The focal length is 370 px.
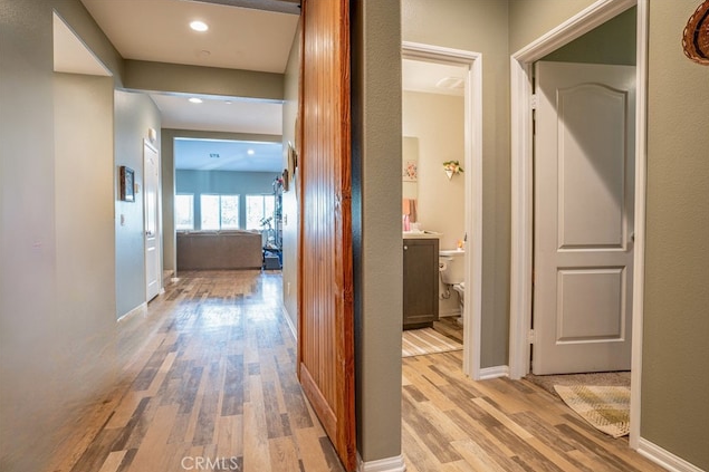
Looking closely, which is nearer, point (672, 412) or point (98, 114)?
point (672, 412)

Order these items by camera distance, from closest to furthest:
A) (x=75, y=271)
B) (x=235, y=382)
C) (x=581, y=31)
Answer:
1. (x=581, y=31)
2. (x=235, y=382)
3. (x=75, y=271)

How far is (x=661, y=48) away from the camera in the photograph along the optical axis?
5.14ft

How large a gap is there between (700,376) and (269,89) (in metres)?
4.30

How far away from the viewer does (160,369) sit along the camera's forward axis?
8.55ft

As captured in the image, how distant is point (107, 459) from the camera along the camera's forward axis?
1.61 m

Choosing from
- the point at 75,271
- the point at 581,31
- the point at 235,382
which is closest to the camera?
the point at 581,31

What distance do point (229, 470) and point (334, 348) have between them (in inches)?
26.2

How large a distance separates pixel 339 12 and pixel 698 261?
5.67 feet

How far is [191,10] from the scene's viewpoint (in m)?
2.94

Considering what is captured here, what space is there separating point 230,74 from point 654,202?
407cm

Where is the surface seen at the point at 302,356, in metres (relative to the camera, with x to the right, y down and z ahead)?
(-0.34, 0.78, 2.38)

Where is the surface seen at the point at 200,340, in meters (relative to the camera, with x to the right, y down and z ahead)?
(-1.36, 0.93, 3.26)

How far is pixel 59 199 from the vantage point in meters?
3.23

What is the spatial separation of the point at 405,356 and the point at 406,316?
688 millimetres

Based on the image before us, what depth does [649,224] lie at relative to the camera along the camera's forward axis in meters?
1.63

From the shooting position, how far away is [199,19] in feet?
10.0

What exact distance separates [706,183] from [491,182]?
1109mm

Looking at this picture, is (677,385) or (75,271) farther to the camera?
(75,271)

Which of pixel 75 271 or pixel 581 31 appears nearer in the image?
pixel 581 31

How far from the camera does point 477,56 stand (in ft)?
7.81

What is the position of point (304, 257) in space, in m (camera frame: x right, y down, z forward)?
(-0.31, 0.13, 2.29)

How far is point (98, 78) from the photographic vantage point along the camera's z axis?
3.54 m
